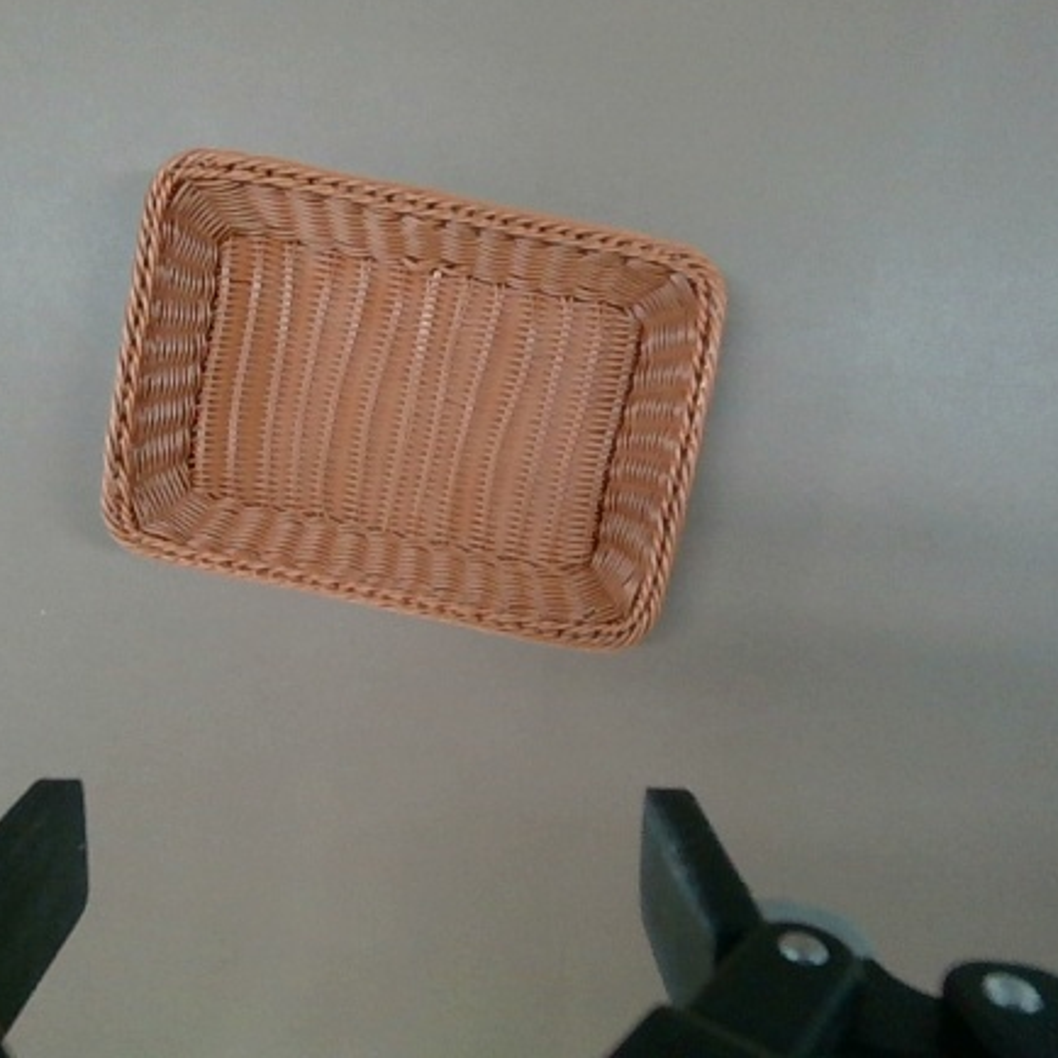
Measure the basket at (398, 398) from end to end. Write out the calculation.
Actual span ≈ 34.3 cm
Endpoints: (125, 341), (693, 459)
Apparent span = √((693 - 125)² + (459 - 341)²) = 580 px
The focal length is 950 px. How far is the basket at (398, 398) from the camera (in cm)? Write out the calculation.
Distance = focal length × actual span / apparent span = 950 × 34.3 / 580 = 56.2 cm
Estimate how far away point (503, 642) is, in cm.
63.5
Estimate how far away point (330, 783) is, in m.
0.65
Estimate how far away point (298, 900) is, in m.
0.66
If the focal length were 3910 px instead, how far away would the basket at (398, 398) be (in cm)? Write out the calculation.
Distance = focal length × actual span / apparent span = 3910 × 34.3 / 580 = 231.2 cm
